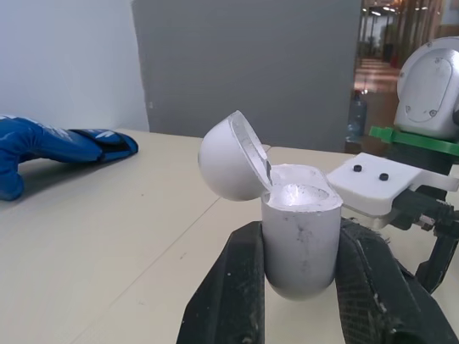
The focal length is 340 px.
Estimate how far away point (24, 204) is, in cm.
47.6
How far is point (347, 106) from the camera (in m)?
0.82
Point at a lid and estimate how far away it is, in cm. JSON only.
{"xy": [232, 158], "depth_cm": 8.4}
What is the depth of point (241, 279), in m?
0.07
